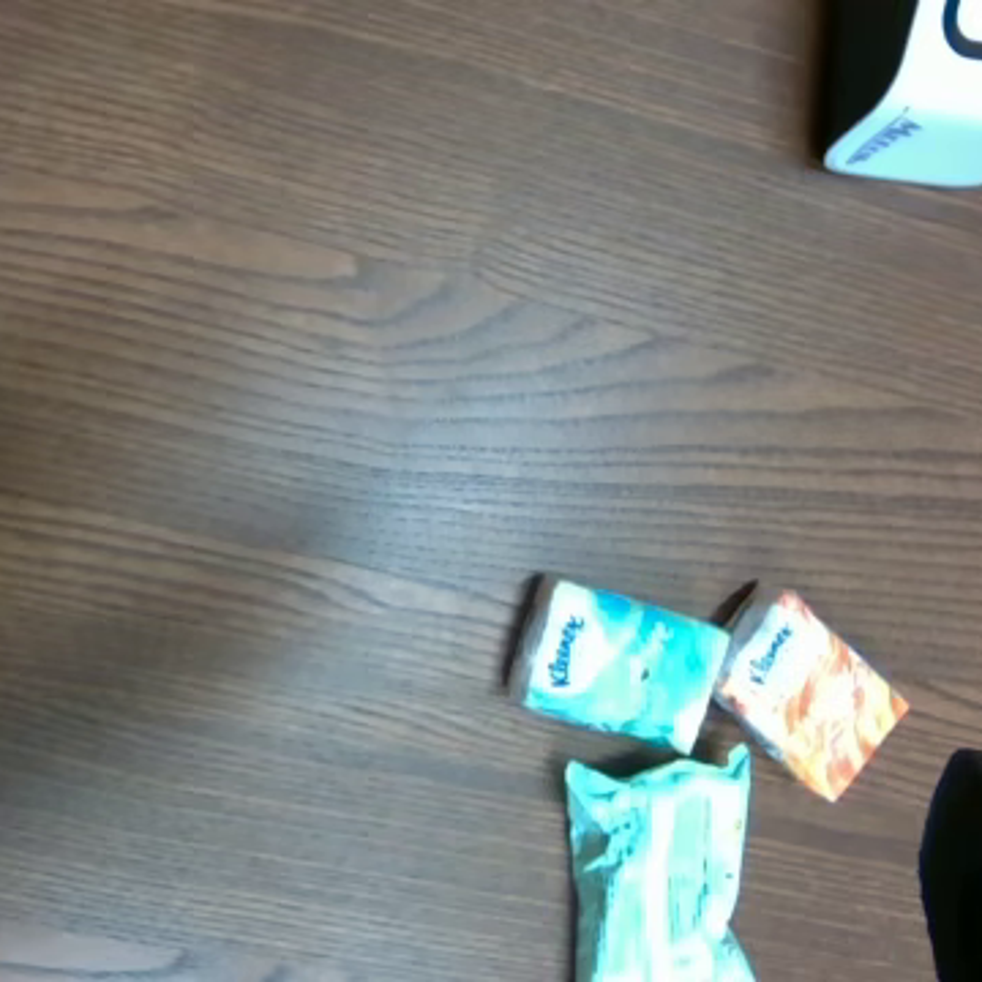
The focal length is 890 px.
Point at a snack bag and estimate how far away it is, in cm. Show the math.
Position in the image: (656, 822)
Edges: (575, 865), (741, 863)
Apparent size = sqrt((741 - 575)^2 + (865 - 863)^2) = 166 px
Actual size ≈ 6.7 cm
Depth = focal length * actual size / apparent size = 890 * 6.7 / 166 = 35.9 cm
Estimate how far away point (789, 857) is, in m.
0.39
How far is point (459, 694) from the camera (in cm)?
36.5
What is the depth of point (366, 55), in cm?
35.9
